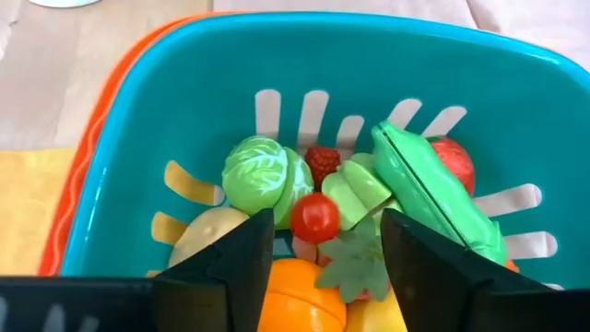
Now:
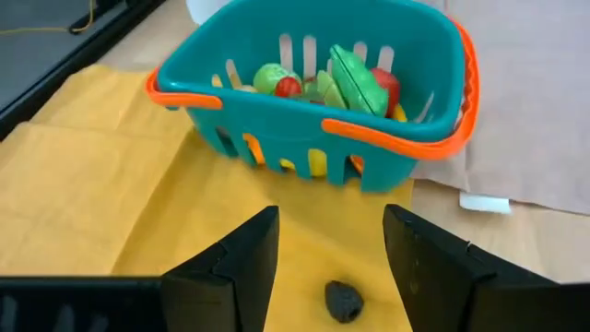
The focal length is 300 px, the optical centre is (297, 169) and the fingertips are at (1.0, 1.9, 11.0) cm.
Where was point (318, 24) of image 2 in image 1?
[339, 75]
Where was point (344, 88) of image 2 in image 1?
[412, 208]
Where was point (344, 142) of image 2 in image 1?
out of view
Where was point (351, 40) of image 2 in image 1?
[396, 98]
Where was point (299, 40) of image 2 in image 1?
[295, 97]
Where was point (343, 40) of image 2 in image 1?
[381, 98]
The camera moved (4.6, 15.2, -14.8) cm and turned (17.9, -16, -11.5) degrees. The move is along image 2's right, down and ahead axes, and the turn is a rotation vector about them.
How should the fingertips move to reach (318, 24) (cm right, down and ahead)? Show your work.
Same point in image 1: (339, 75)
Lens distortion: small
Without the rotation = (339, 75) rotated by (-17.9, 16, 11.5) degrees = (436, 187)
Parallax in y = 187 - 24 = 163 px
Pixels from centre = 187 - 169 = 18 px
Depth = (focal length * move down - pixels from centre * move ahead) / parallax = (300 * 15.2 - 18 * (-14.8)) / 163 = (4560 - (-266.4)) / 163 = 4826.4 / 163 = 29.6 cm
Right of the camera ≈ 2.1 cm
Down from the camera ≈ -14.5 cm
Offset = (right, down, depth) - fingertips = (2.1, -14.5, 29.6) - (1.0, 1.9, 11.0) = (1.1, -16.4, 18.6) cm
If I closed now, would that point be between the fingertips? no
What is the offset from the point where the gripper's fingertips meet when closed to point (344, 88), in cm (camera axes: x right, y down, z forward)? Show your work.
Same point in image 1: (412, 208)
Lens distortion: small
Without the rotation = (412, 208) rotated by (-17.9, 16, 11.5) degrees = (521, 369)
Parallax in y = 369 - 88 = 281 px
Pixels from centre = 369 - 169 = 200 px
Depth = (focal length * move down - pixels from centre * move ahead) / parallax = (300 * 15.2 - 200 * (-14.8)) / 281 = (4560 - (-2960)) / 281 = 7520 / 281 = 26.8 cm
Right of the camera = (x - centre x) * depth / focal length = (344 - 297) * 26.8 / 300 = 4.2 cm
Down from the camera = (y - centre y) * depth / focal length = (88 - 169) * 26.8 / 300 = -7.2 cm
Offset = (right, down, depth) - fingertips = (4.2, -7.2, 26.8) - (1.0, 1.9, 11.0) = (3.2, -9.1, 15.8) cm
If I closed now, would that point be between the fingertips? no
